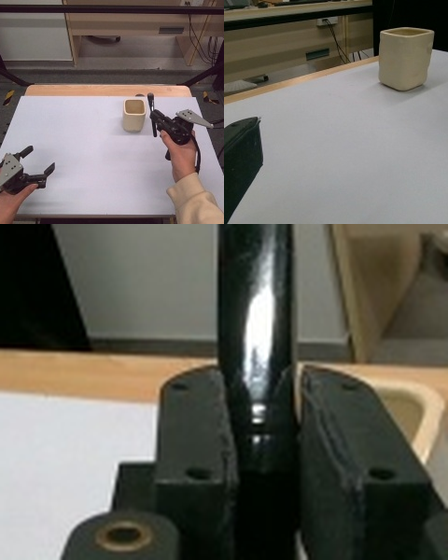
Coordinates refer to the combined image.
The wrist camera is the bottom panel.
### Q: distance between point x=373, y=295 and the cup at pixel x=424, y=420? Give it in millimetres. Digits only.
1504

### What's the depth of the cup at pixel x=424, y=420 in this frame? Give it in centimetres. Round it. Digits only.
23

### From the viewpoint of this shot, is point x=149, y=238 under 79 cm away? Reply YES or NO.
NO

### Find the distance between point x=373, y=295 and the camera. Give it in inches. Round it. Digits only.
66

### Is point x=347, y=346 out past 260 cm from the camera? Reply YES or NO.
NO

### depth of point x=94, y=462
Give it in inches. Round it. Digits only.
18

